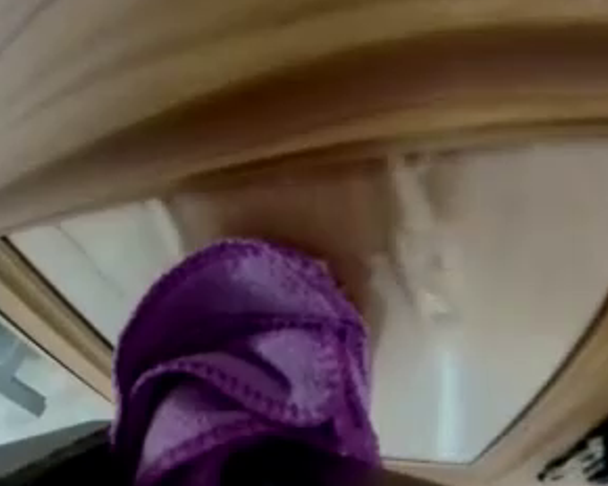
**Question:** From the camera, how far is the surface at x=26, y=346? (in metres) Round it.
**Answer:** 0.61 metres

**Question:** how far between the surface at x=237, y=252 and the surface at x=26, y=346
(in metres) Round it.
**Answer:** 0.93 metres

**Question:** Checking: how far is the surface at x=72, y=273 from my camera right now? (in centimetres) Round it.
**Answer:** 10 centimetres

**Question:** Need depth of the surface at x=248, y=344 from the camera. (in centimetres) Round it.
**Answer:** 10 centimetres

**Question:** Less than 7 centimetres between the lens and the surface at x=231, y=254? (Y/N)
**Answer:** N

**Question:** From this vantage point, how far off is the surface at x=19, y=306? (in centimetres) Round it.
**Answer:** 11 centimetres

